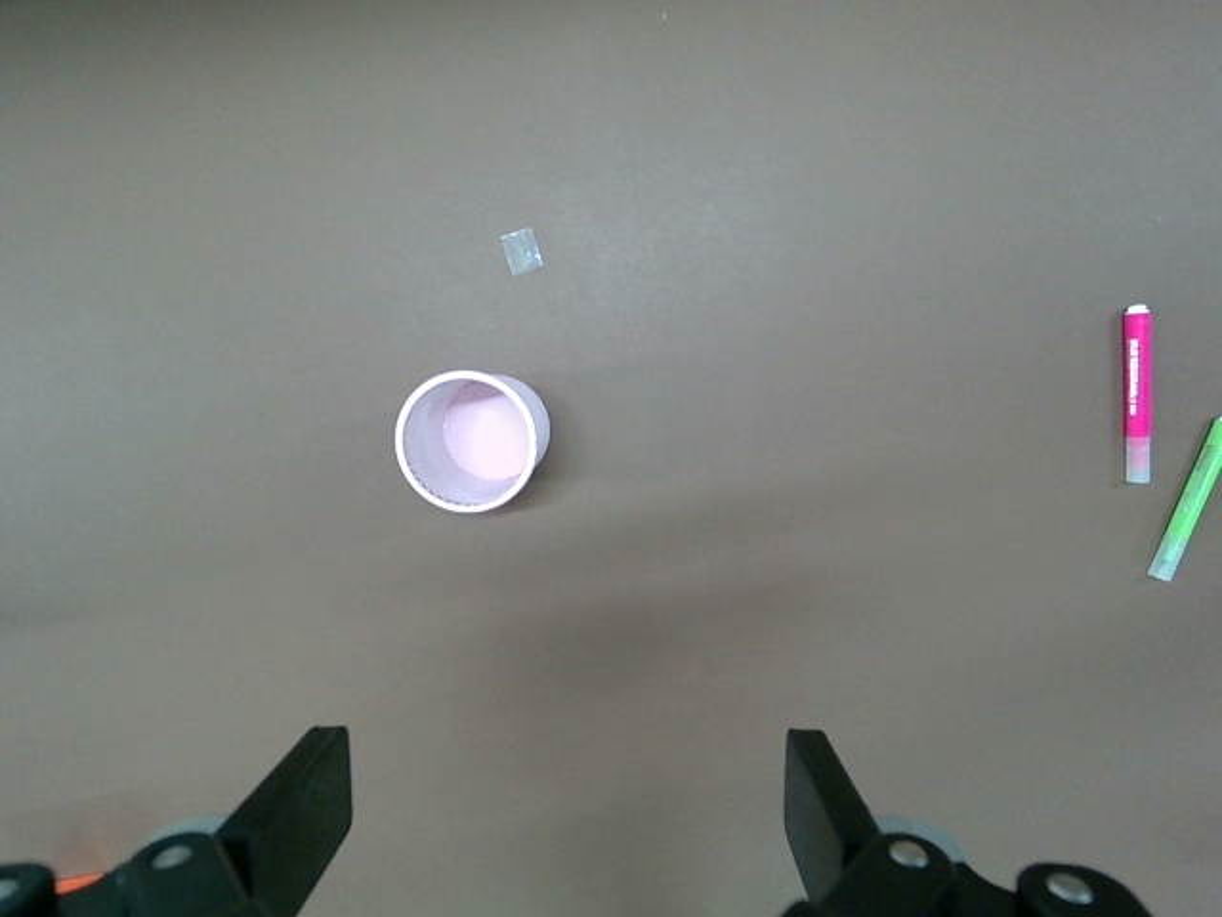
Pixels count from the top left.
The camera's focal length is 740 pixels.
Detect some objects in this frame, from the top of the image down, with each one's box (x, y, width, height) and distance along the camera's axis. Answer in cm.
- clear tape piece: [500, 227, 42, 48]; 54.2 cm
- pink marker: [1123, 304, 30, 179]; 53.6 cm
- white cup: [395, 371, 155, 143]; 55.6 cm

